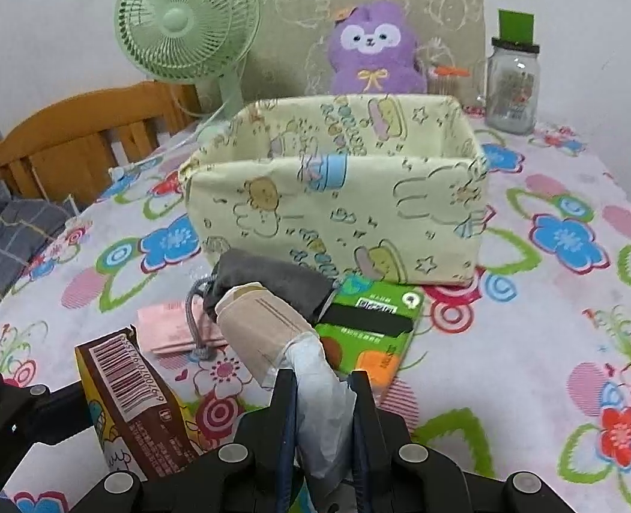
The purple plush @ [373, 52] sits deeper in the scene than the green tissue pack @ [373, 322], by 28 cm.
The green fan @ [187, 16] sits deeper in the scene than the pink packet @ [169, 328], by 16 cm.
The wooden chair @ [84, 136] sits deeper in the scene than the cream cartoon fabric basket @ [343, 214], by 57 cm.
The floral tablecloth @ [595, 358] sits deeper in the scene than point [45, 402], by 8 cm.
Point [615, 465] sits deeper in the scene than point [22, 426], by 4 cm.
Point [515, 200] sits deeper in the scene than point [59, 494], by 18 cm.
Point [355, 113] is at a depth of 33 cm.
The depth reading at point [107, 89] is 70 cm.
